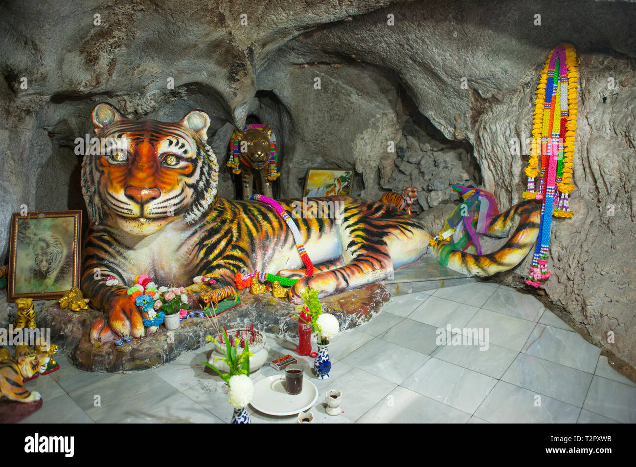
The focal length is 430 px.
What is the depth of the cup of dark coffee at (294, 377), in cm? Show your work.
Edges: (294, 363), (294, 395)
Physical span ≈ 20.2 cm
Span in the image = 395 - 363 = 32 px
Distance = focal length × physical span / span in the image = 430 × 20.2 / 32 = 271.4 cm
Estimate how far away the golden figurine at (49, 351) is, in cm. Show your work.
Edges: (40, 338), (50, 373)
Physical span ≈ 26.5 cm
Span in the image = √((50 - 40)² + (373 - 338)²) = 36 px
Distance = focal length × physical span / span in the image = 430 × 26.5 / 36 = 316.5 cm
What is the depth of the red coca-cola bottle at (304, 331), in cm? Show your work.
Edges: (305, 307), (303, 355)
Physical span ≈ 38.3 cm
Span in the image = √((305 - 303)² + (355 - 307)²) = 48 px
Distance = focal length × physical span / span in the image = 430 × 38.3 / 48 = 343.1 cm
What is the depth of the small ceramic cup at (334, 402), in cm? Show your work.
Edges: (333, 390), (333, 415)
Physical span ≈ 16.0 cm
Span in the image = 415 - 390 = 25 px
Distance = focal length × physical span / span in the image = 430 × 16.0 / 25 = 275.2 cm
